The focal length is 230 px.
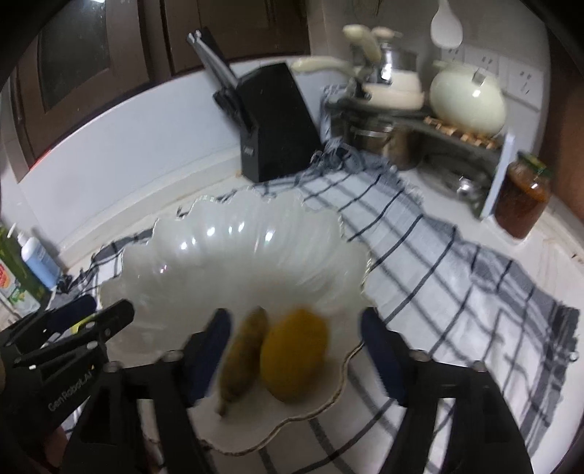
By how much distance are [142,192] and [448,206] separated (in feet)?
1.977

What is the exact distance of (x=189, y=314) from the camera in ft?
0.763

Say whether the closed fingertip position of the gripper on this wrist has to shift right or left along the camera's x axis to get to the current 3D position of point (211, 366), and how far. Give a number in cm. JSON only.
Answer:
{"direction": "left", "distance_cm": 3.8}

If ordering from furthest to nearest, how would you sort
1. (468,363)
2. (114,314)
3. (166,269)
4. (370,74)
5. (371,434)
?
(370,74), (166,269), (468,363), (371,434), (114,314)

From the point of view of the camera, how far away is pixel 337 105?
16.44 inches

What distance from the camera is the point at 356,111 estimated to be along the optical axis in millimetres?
390

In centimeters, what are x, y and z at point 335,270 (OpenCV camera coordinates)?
(3.9, 1.9, 21.8)

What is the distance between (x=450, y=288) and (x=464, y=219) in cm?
17.5

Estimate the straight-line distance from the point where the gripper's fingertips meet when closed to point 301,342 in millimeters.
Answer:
43

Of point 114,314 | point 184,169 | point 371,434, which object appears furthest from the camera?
point 184,169

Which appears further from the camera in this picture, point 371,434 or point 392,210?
point 392,210

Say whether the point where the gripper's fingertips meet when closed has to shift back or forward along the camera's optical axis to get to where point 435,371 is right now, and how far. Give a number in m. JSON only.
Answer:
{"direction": "back", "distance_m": 0.067}

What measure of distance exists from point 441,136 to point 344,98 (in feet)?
0.819

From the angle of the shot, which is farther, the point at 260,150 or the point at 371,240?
the point at 260,150

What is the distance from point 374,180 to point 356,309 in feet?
0.979

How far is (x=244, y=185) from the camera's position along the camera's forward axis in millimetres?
434

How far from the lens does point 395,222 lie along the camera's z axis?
0.303 meters

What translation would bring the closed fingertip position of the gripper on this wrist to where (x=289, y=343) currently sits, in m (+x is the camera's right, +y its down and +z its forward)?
(-0.005, 0.032, 0.029)

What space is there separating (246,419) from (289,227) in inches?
8.17

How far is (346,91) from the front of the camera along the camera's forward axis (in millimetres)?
430

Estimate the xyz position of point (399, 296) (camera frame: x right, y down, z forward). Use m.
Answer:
(0.116, 0.051, 0.229)

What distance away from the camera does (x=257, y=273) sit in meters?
0.265

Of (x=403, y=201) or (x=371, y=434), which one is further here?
(x=403, y=201)

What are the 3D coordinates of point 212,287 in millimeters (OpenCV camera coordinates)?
(-99, 44, 257)

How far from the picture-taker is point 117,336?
16.7 cm

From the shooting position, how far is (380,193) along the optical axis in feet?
1.166

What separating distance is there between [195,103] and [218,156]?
0.134m
